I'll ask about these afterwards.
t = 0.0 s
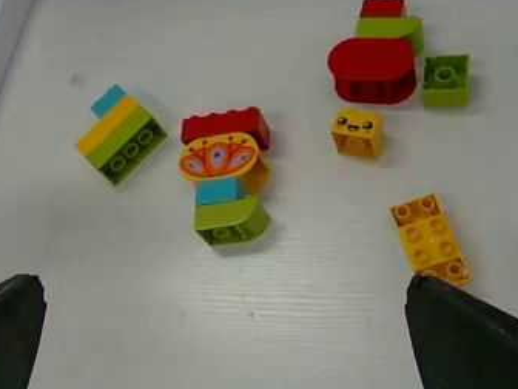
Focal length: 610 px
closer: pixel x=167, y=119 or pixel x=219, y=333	pixel x=219, y=333
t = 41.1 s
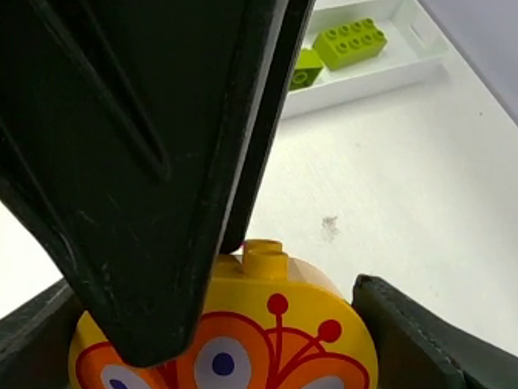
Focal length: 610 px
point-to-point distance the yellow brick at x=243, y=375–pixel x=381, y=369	27 mm
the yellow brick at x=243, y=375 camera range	120 mm
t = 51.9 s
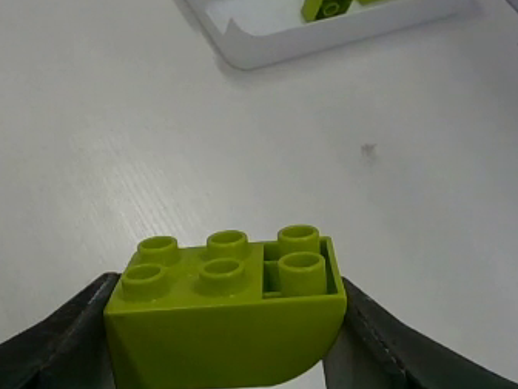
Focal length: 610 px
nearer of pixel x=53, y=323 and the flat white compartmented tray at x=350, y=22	pixel x=53, y=323
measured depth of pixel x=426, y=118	494 mm
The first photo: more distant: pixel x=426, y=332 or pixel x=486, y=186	pixel x=486, y=186
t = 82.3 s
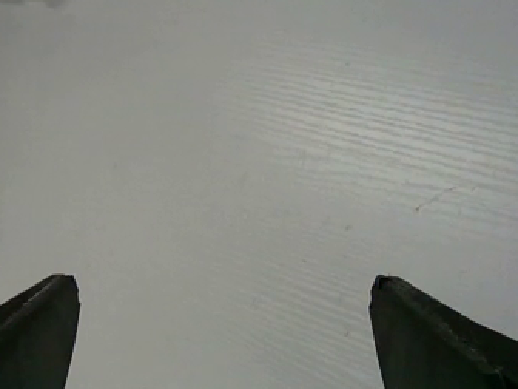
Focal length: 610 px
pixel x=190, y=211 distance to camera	360 mm
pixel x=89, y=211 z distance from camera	402 mm
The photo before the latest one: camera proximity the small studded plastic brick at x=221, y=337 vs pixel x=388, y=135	the small studded plastic brick at x=221, y=337
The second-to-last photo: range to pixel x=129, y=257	360 mm
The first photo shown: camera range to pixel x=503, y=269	386 mm
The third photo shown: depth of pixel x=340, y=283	129 mm
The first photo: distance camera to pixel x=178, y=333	430 mm
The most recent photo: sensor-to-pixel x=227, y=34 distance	379 mm
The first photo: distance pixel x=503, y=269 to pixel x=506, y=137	95 mm
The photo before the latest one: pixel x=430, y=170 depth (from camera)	465 mm
